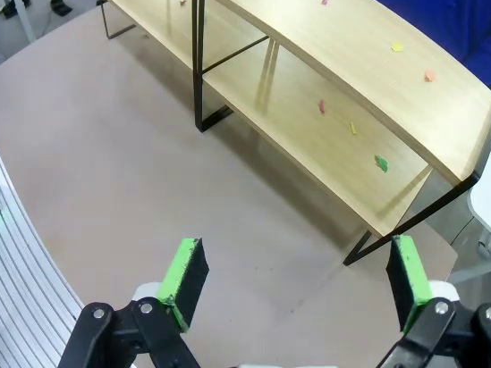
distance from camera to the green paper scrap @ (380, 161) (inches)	19.9
